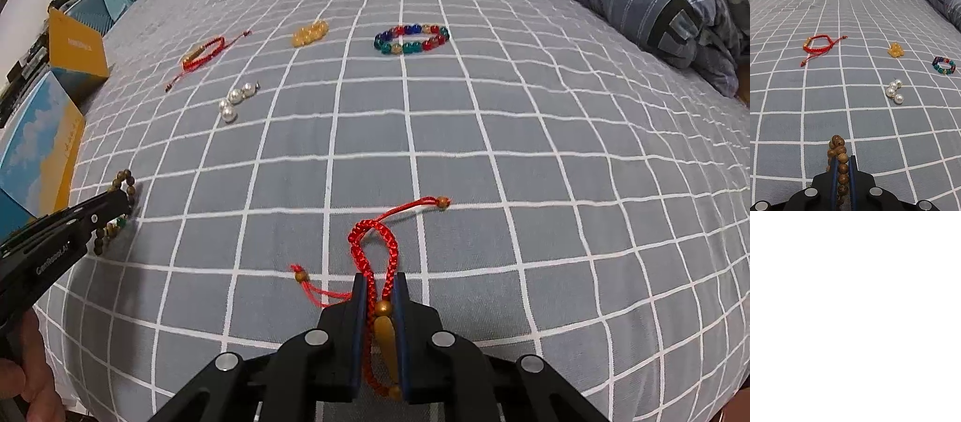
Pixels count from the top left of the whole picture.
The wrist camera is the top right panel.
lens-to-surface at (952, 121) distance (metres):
0.19
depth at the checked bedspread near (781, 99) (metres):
0.18
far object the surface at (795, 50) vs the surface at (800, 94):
surface at (795, 50)
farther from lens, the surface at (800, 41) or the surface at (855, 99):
surface at (800, 41)
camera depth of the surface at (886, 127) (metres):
0.17
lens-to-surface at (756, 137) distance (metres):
0.14
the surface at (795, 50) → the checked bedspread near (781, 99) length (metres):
0.12
